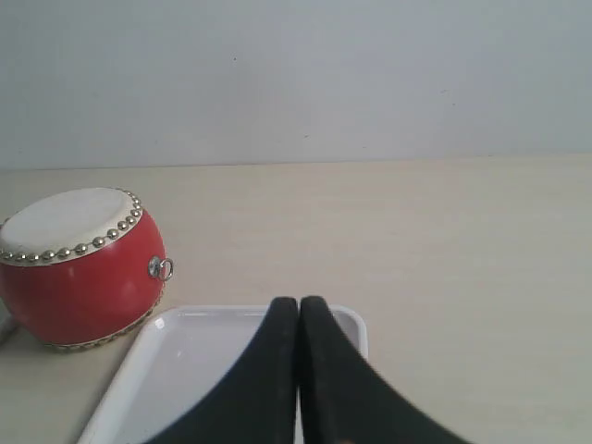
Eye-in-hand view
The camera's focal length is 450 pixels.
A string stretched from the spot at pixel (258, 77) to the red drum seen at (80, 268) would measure 367 mm.
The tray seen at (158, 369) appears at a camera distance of 361 mm.
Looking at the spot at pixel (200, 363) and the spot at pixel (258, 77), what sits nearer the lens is the spot at pixel (200, 363).
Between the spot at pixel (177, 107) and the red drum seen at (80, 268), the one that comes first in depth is the red drum seen at (80, 268).
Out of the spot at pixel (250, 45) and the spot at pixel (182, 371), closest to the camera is the spot at pixel (182, 371).
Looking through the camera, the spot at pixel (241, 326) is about 392 mm away.
